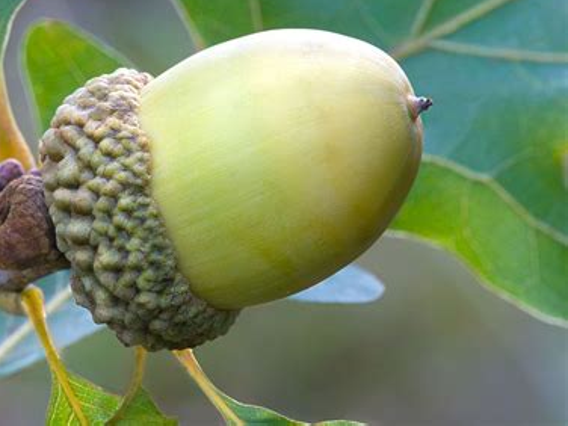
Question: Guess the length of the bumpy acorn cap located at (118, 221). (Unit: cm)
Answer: 1.8 cm.

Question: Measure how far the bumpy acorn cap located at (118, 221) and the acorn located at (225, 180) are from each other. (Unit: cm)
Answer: 0.8 cm.

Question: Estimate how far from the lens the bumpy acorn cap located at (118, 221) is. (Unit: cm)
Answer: 10.6 cm.

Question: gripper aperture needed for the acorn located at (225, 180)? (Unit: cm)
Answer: 1.6 cm.

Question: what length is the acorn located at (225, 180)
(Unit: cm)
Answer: 2.5 cm.

